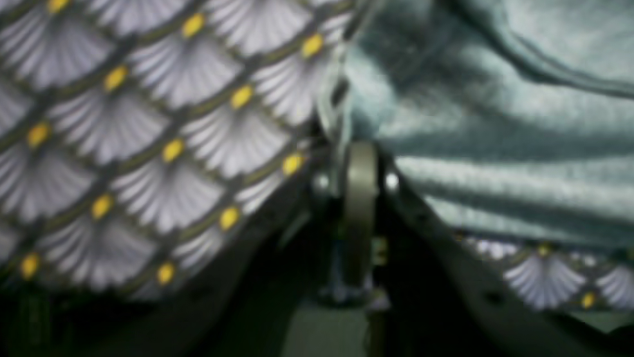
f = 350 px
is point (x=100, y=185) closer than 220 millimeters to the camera yes
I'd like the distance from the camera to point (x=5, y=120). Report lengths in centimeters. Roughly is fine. 12 centimeters
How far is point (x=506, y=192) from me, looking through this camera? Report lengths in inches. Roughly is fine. 5 inches
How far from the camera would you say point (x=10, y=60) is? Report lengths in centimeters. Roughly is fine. 12 centimeters
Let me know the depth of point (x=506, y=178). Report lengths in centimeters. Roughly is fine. 12 centimeters
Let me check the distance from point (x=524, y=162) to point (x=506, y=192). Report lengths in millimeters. 14 millimeters
